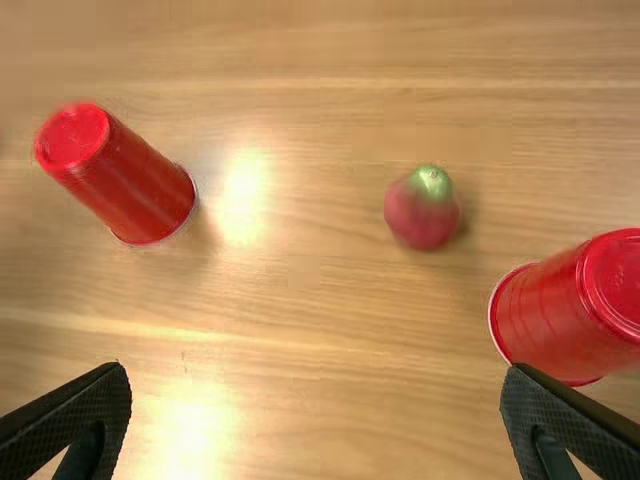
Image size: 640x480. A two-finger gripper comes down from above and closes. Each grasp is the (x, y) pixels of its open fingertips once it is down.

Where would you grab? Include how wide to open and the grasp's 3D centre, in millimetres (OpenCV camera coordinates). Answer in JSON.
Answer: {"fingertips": [[397, 240], [447, 168]], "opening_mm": 71, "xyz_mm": [83, -29, 293]}

